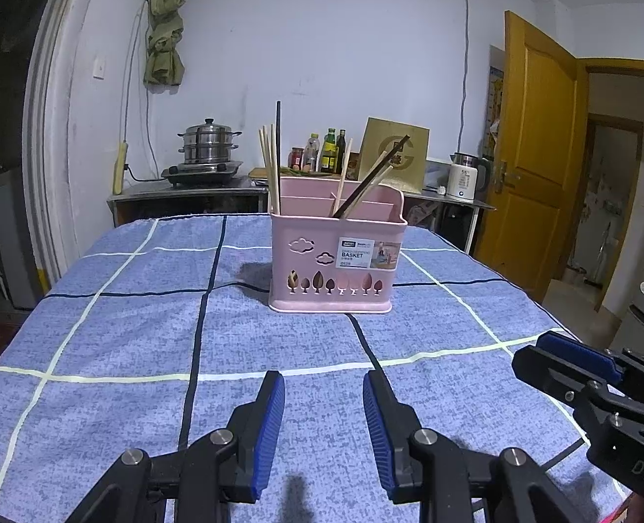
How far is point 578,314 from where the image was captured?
1961 mm

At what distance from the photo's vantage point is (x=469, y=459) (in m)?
0.063

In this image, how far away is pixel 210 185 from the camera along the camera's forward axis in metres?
1.223

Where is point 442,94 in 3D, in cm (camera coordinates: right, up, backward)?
(72.5, 106.1, -156.4)

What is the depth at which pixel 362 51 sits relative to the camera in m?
1.441

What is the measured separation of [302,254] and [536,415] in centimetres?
29.0

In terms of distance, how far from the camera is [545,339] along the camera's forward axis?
0.420 ft

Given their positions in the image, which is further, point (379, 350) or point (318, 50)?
point (318, 50)

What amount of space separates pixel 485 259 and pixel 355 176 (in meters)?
0.889

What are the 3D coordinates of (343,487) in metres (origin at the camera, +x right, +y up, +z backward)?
(0.013, -0.139, -0.149)

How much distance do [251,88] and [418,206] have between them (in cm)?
113.0

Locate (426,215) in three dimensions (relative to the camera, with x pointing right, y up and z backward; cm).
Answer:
(57.9, 26.8, -161.5)

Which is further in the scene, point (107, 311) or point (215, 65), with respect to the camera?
point (215, 65)

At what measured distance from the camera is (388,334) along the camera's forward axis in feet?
1.026

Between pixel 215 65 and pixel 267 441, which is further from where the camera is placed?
pixel 215 65

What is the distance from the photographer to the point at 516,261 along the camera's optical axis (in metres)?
1.619

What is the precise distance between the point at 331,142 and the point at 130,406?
5.319ft

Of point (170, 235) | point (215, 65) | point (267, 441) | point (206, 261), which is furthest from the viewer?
point (215, 65)

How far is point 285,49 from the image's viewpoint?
139.9 centimetres

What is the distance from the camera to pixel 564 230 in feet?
5.293

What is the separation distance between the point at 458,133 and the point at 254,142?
124.8 centimetres

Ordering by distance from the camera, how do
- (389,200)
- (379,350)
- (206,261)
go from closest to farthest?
1. (379,350)
2. (389,200)
3. (206,261)

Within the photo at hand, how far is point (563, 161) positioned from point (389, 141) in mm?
1255
